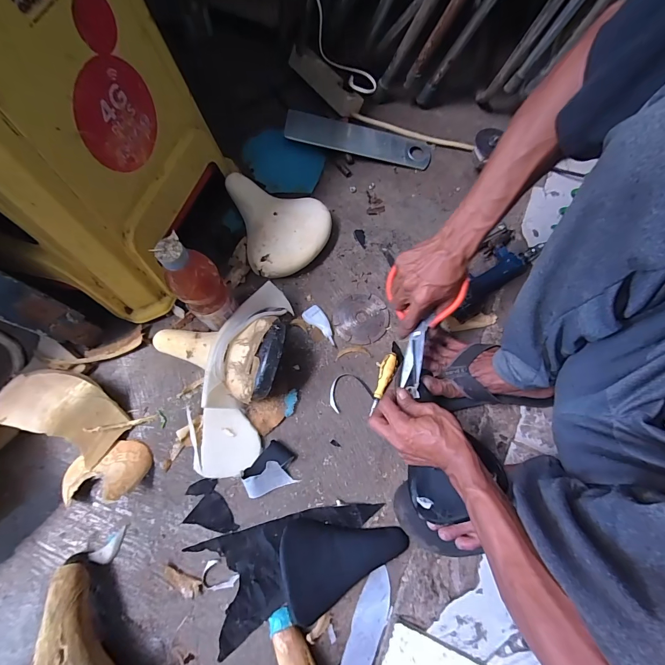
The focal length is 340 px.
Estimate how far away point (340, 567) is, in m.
0.47
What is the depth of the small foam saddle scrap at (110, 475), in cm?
50.8
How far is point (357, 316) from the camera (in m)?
0.62
